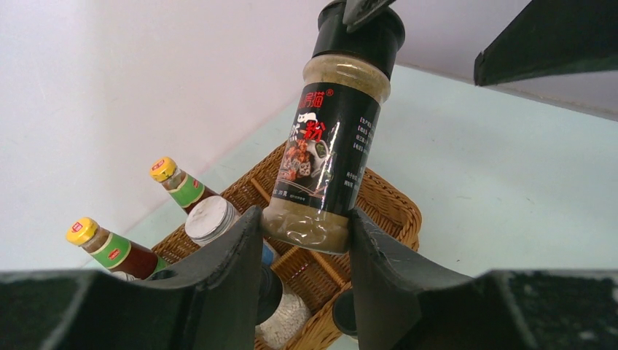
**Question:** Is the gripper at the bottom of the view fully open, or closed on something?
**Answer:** Closed on something

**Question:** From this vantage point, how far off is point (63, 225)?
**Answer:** Roughly 603 millimeters.

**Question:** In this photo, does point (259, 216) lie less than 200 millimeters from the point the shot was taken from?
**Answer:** Yes.

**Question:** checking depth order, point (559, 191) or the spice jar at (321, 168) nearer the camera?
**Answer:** The spice jar at (321, 168).

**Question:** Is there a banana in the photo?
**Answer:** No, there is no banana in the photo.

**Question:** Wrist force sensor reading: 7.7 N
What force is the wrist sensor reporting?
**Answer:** The wrist sensor is reporting a force of 7.7 N.

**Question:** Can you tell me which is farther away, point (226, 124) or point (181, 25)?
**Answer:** Point (226, 124).

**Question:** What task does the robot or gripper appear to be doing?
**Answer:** Moving a seasoning bottle

